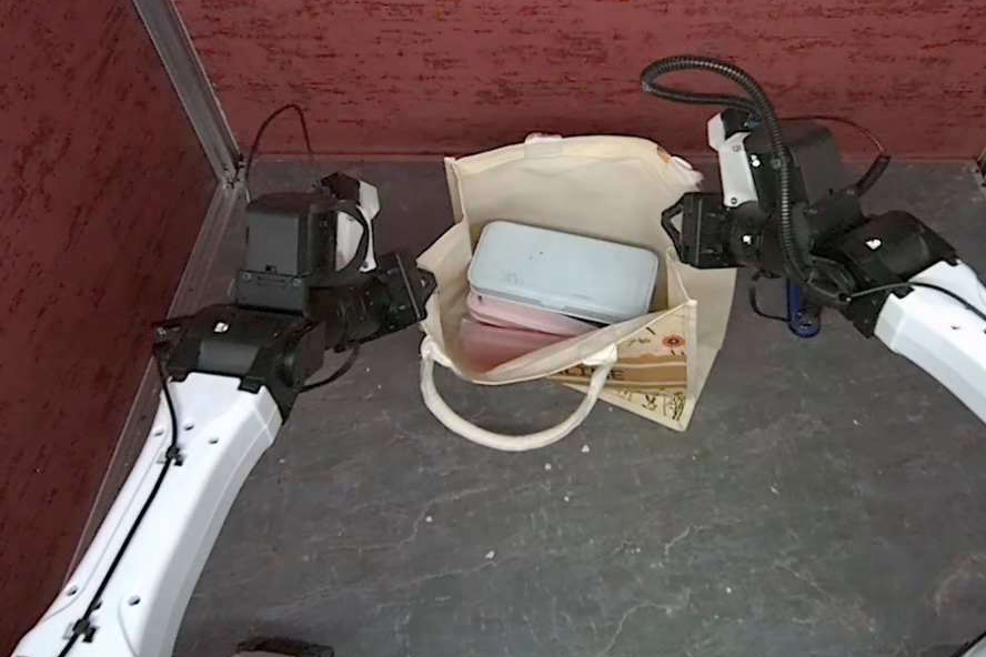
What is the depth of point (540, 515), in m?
0.89
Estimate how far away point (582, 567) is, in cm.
85.6
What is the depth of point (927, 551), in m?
0.87
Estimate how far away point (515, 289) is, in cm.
88.2
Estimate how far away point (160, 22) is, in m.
1.04
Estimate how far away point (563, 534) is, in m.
0.88
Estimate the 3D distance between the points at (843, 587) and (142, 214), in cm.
94.8
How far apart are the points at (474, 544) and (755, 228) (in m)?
0.47
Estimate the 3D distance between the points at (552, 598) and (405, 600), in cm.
15.1
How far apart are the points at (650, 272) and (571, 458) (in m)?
0.24
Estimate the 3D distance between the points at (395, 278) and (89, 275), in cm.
45.5
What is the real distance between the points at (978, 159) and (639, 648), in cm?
90.9
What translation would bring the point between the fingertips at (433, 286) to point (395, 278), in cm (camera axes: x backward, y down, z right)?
10.5, -1.4, -1.3
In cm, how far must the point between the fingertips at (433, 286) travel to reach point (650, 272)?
24.0
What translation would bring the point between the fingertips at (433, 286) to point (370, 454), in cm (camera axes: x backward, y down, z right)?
-15.4, 20.5, -10.1
